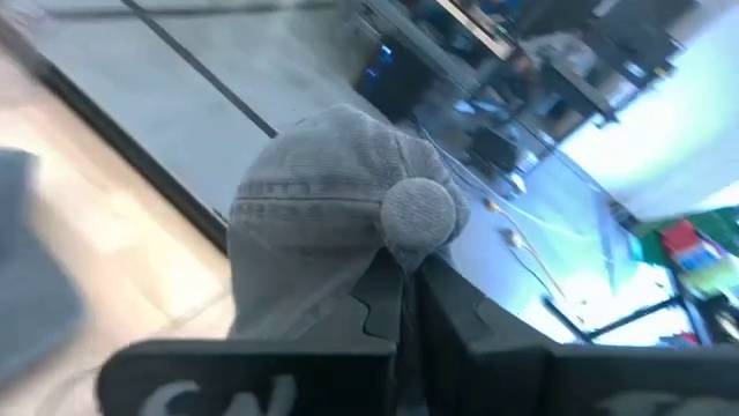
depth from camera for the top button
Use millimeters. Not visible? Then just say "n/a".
94
